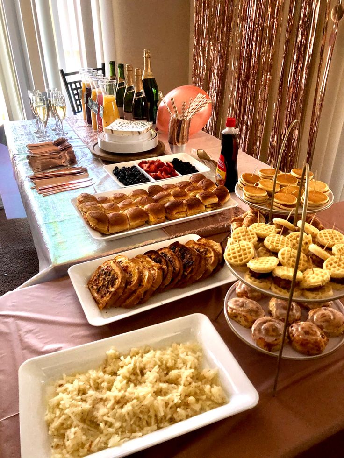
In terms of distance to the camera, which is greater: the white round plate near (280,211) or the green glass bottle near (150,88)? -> The green glass bottle
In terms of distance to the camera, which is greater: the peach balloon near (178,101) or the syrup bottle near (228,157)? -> The peach balloon
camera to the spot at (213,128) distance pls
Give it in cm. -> Roughly 292.5 centimetres
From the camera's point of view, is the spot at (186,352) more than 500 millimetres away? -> Yes
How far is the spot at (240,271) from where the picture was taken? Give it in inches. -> Roughly 38.1 inches
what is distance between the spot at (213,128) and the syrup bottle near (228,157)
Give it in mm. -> Roughly 1495 millimetres
